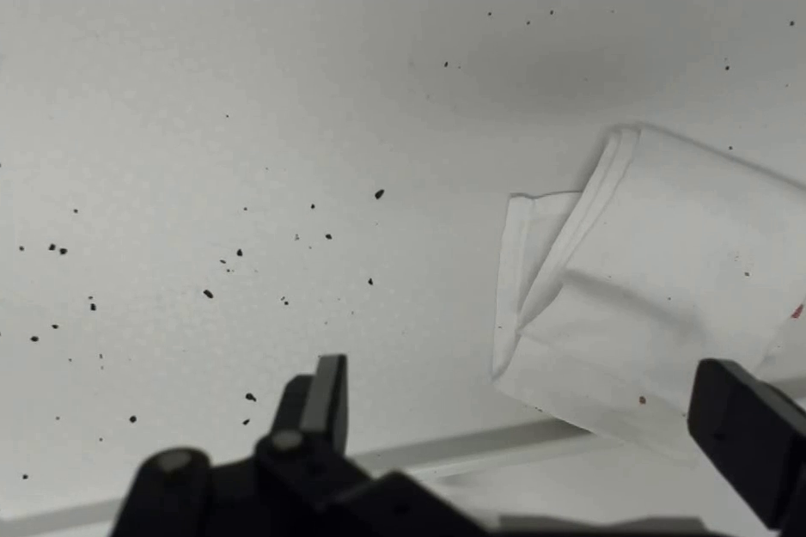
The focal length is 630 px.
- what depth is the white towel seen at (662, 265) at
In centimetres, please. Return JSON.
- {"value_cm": 39.5}
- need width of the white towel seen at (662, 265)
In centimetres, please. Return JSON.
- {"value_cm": 18.3}
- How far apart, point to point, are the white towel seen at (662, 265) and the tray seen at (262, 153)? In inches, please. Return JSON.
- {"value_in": 10.3}
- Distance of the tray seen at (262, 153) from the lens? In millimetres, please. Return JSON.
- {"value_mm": 398}
